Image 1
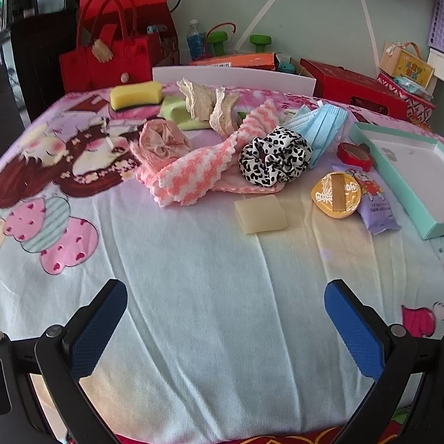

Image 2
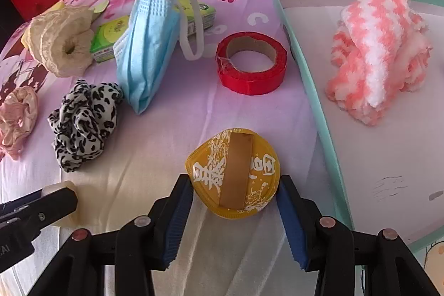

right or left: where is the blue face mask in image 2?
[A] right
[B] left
B

